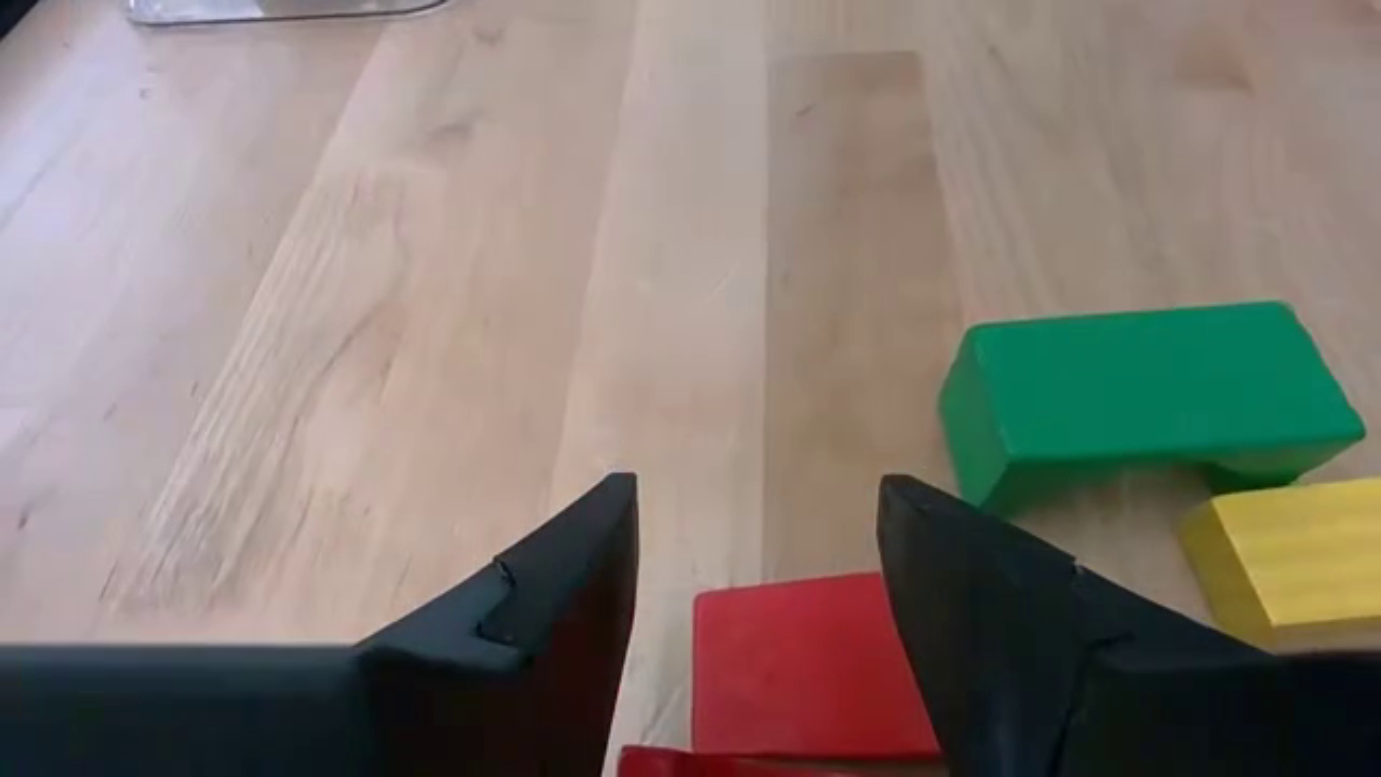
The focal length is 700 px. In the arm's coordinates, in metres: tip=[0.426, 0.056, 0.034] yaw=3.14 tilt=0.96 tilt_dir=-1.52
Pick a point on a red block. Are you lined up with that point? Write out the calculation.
Red block: pixel (810, 670)
Spot straight below the gripper: (761, 580)
Error right in the image ≈ 0.008 m
Error up in the image ≈ -0.017 m
Image right, in the arm's axes = (cos(yaw), sin(yaw)) = (cos(3.14), sin(3.14)) = (-1.000, 0.002)
Image up, in the arm's axes = (-sin(yaw), cos(yaw)) = (-0.002, -1.000)
Move = error right × image right + error up × image up = 0.008 × (-1.000, 0.002) + (-0.017) × (-0.002, -1.000) = (-0.008, 0.017) m
New position = tip + move = (0.426, 0.056) + (-0.008, 0.017) = (0.418, 0.073) m
Distance to move = √((-0.008)² + 0.017²) = 0.019 m
Lined up (within 0.02 m)? 0.019 < 0.02, so yes
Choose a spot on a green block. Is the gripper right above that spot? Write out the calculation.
Green block: pixel (1133, 400)
Spot straight below the gripper: (761, 580)
Error right in the image ≈ 0.067 m
Error up in the image ≈ 0.023 m
Image right, in the arm's axes = (cos(yaw), sin(yaw)) = (cos(3.14), sin(3.14)) = (-1.000, 0.002)
Image up, in the arm's axes = (-sin(yaw), cos(yaw)) = (-0.002, -1.000)
Move = error right × image right + error up × image up = 0.067 × (-1.000, 0.002) + 0.023 × (-0.002, -1.000) = (-0.067, -0.023) m
New position = tip + move = (0.426, 0.056) + (-0.067, -0.023) = (0.359, 0.033) m
Distance to move = √((-0.067)² + (-0.023)²) = 0.071 m
Lined up (within 0.02 m)? 0.071 ≥ 0.02, so no
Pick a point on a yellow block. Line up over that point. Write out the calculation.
Yellow block: pixel (1284, 549)
Spot straight below the gripper: (761, 580)
Error right in the image ≈ 0.092 m
Error up in the image ≈ 0.000 m
Image right, in the arm's axes = (cos(yaw), sin(yaw)) = (cos(3.14), sin(3.14)) = (-1.000, 0.002)
Image up, in the arm's axes = (-sin(yaw), cos(yaw)) = (-0.002, -1.000)
Move = error right × image right + error up × image up = 0.092 × (-1.000, 0.002) + 0.000 × (-0.002, -1.000) = (-0.092, 0.000) m
New position = tip + move = (0.426, 0.056) + (-0.092, 0.000) = (0.334, 0.056) m
Distance to move = √((-0.092)² + 0.000²) = 0.092 m
Already lined up (within 0.02 m)? 0.092 ≥ 0.02, so no
